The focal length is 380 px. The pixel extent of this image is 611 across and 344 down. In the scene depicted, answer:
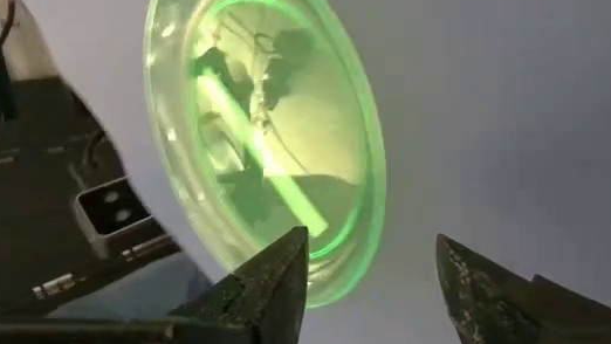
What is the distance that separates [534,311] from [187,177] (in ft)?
0.702

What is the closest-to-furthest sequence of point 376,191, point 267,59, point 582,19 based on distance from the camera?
point 582,19 < point 376,191 < point 267,59

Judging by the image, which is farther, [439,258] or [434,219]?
[434,219]

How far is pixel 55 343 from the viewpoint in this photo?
3.8 cm

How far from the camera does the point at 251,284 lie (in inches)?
2.81

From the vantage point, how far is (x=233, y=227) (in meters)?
0.225

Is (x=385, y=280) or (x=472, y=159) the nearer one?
(x=472, y=159)

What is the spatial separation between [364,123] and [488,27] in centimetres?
5.1

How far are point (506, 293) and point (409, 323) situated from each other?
0.306 ft

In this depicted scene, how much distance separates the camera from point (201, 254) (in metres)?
0.272

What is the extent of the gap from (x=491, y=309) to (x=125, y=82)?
0.280 metres

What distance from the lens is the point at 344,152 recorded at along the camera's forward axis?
146 millimetres

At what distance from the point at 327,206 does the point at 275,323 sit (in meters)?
0.094

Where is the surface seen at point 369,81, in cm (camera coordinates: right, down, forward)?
(2.2, -3.1, 12.8)

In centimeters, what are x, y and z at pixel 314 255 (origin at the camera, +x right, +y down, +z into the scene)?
(0.4, 3.9, 17.9)

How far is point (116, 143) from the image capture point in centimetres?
33.5

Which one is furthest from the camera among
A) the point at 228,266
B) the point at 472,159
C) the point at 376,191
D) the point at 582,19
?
the point at 228,266

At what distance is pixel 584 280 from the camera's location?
0.097 metres

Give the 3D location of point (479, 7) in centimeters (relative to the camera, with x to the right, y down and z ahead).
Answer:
(4.5, -4.3, 9.5)

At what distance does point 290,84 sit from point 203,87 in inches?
2.68

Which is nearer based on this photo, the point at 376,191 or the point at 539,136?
the point at 539,136

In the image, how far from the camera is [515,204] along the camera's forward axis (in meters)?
0.104

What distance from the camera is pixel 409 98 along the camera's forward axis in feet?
0.390
